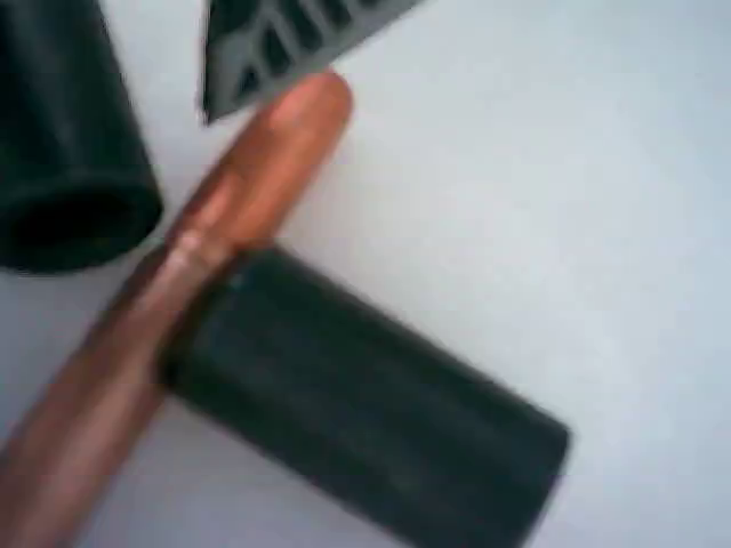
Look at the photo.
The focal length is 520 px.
range to point 559,411: 7 inches.
